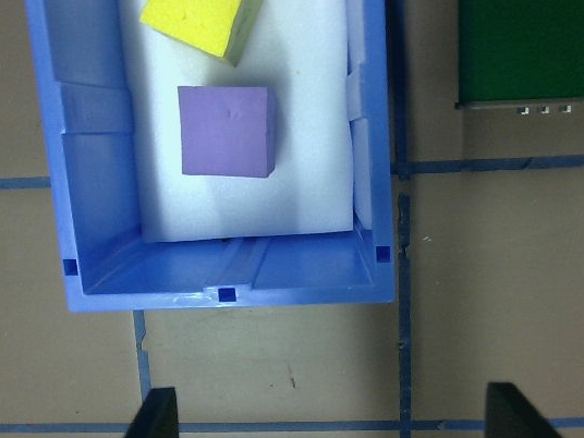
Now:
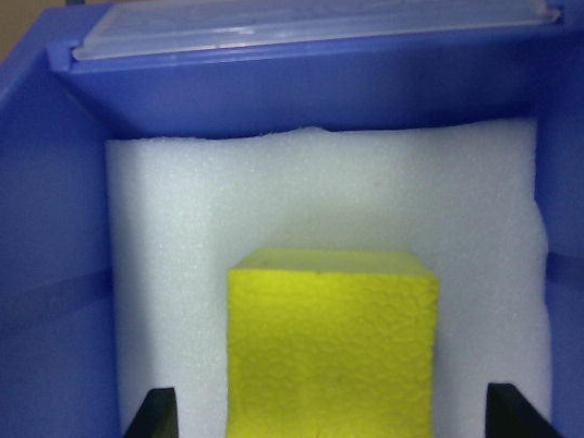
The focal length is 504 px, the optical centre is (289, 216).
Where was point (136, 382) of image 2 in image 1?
[135, 40]
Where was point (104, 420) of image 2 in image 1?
[119, 54]
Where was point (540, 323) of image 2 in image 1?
[346, 0]
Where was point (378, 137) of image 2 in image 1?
out of view
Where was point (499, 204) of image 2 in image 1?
out of view
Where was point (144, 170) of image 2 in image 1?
out of view
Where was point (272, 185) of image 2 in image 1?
out of view
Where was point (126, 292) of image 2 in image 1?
out of view
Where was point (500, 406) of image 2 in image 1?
on the gripper
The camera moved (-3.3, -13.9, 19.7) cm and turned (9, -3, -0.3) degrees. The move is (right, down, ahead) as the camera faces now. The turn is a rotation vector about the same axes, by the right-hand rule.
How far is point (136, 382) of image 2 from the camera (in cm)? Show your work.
In image 1: (135, 40)
Lens distortion: small
With the camera's turn undone = (135, 40) rotated by (-9, 3, 0.3) degrees = (170, 126)
Parallax in y = 126 − 382 = -256 px
Pixels from centre = 126 − 216 = -90 px
Depth = (focal length × move down − pixels from centre × move ahead) ÷ parallax = (504 × (-13.9) − (-90) × 19.7) ÷ (-256) = (-7005.6 − (-1773)) ÷ (-256) = -5232.6 ÷ (-256) = 20.4 cm
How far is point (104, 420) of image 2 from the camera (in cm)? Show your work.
In image 1: (119, 54)
Lens distortion: small
With the camera's turn undone = (119, 54) rotated by (-9, 3, 0.3) degrees = (154, 139)
Parallax in y = 139 − 420 = -281 px
Pixels from centre = 139 − 216 = -77 px
Depth = (focal length × move down − pixels from centre × move ahead) ÷ parallax = (504 × (-13.9) − (-77) × 19.7) ÷ (-281) = (-7005.6 − (-1516.9)) ÷ (-281) = -5488.7 ÷ (-281) = 19.5 cm
